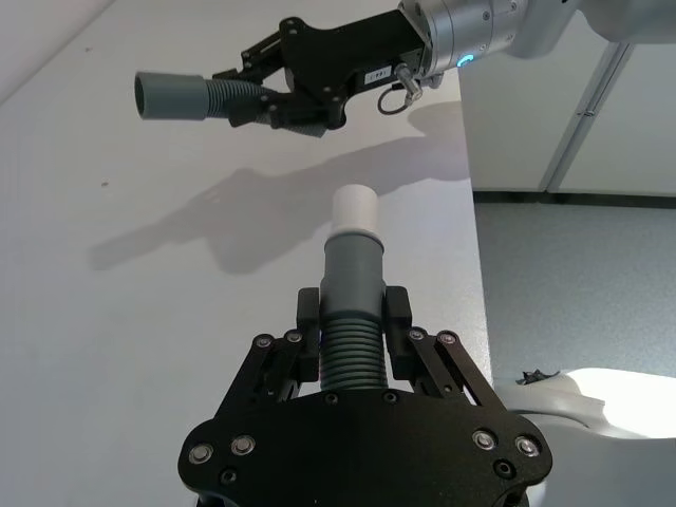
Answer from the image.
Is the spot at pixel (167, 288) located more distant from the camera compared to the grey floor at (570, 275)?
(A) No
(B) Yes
(A) No
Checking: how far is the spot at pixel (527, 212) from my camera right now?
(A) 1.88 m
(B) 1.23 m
(B) 1.23 m
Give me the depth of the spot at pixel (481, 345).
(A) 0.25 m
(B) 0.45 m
(A) 0.25 m
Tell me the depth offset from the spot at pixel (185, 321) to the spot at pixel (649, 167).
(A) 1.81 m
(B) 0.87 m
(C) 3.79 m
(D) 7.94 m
(B) 0.87 m
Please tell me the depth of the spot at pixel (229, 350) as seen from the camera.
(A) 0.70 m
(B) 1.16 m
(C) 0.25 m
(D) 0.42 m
(C) 0.25 m
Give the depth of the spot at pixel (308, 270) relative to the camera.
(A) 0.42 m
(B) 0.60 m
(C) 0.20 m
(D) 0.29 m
(D) 0.29 m
